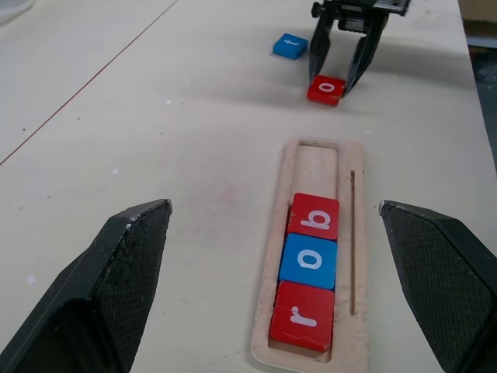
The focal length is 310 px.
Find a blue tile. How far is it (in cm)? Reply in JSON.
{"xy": [309, 256], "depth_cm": 18.1}
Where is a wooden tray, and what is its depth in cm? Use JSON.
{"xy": [321, 167], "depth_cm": 22.9}
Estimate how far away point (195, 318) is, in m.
0.164
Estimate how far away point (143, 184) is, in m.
0.220
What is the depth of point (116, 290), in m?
0.065
